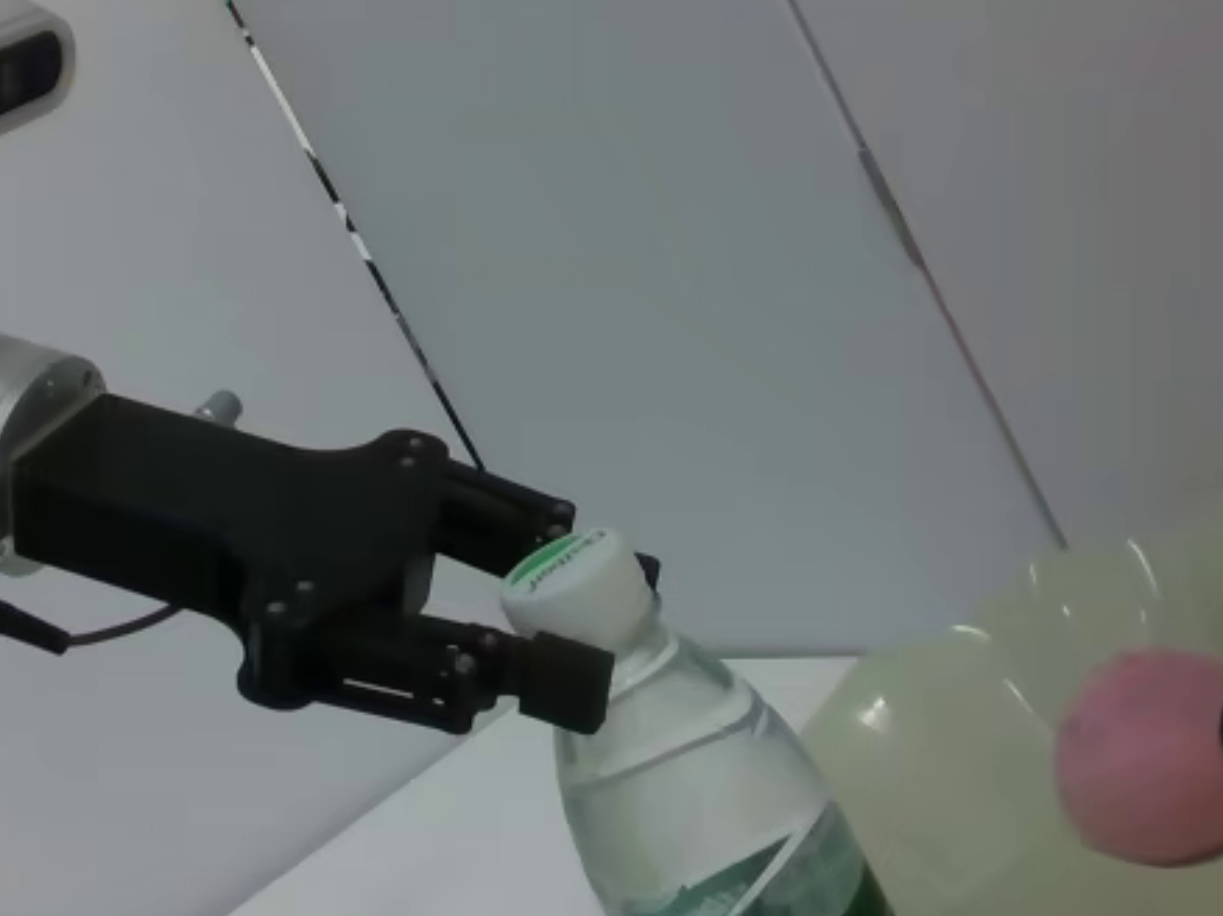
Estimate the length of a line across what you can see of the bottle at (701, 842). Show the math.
Actual size ≈ 5.9 cm
Opposite edges: (599, 897), (823, 777)
Size in pixels = √((823 - 599)² + (897 - 777)²) = 254 px
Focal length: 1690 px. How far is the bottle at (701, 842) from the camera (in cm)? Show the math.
Depth = focal length · actual size / size in pixels = 1690 · 5.9 / 254 = 39.3 cm
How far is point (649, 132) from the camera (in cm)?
70.1
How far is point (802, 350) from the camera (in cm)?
69.1
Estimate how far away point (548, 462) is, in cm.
91.0
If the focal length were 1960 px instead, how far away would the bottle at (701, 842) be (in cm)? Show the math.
Depth = focal length · actual size / size in pixels = 1960 · 5.9 / 254 = 45.5 cm
